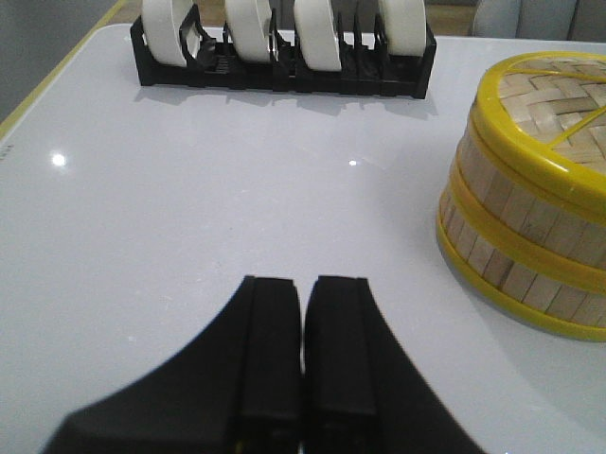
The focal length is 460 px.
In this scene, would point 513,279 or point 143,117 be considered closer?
point 513,279

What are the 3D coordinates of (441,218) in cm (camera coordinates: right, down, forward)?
(13.1, 1.2, 44.2)

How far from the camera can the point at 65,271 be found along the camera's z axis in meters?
0.40

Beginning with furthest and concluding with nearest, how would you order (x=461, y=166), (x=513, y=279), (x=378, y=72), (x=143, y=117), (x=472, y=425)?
1. (x=378, y=72)
2. (x=143, y=117)
3. (x=461, y=166)
4. (x=513, y=279)
5. (x=472, y=425)

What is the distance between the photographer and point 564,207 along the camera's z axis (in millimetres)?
311

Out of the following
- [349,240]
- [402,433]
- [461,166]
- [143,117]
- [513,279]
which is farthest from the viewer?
[143,117]

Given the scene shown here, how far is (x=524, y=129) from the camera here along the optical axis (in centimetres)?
33.3

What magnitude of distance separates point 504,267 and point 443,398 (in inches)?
4.47

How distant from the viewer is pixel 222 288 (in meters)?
0.39

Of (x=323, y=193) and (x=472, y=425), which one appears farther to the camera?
(x=323, y=193)

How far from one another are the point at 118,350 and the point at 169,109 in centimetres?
35.1

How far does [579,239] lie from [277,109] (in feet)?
1.33

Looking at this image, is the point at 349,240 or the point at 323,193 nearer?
the point at 349,240

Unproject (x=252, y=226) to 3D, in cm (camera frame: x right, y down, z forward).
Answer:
(-5.0, 2.0, 45.2)

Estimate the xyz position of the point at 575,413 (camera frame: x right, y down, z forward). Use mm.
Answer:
(190, 145, 326)

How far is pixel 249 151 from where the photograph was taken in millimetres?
546

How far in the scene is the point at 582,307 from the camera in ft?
1.15

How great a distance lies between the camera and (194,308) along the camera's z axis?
379 mm

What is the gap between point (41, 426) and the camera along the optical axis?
306mm

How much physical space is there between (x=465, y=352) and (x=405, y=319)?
0.164ft

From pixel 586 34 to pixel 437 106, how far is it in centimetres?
53.5

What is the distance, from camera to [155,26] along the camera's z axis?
602mm

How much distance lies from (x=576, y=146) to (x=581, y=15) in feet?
2.68
